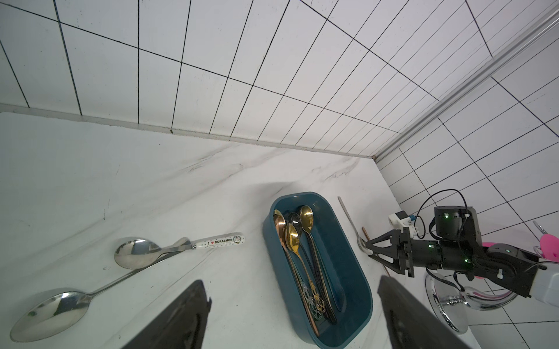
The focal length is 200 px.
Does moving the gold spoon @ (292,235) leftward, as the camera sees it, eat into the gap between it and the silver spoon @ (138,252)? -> Yes.
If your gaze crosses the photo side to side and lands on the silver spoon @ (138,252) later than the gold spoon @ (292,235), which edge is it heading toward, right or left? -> Left.
